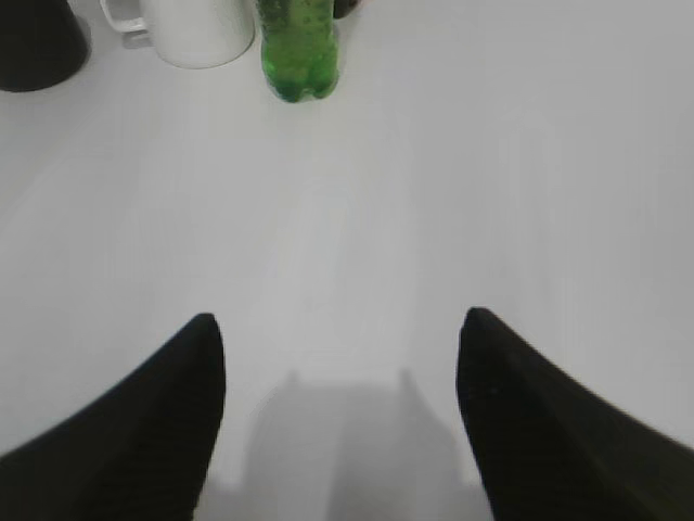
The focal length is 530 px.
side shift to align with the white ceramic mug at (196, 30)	4.1 inches left
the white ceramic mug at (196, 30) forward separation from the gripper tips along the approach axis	13.3 inches
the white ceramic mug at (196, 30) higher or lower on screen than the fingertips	higher
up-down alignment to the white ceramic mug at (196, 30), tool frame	2.0 inches up
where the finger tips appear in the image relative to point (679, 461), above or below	above
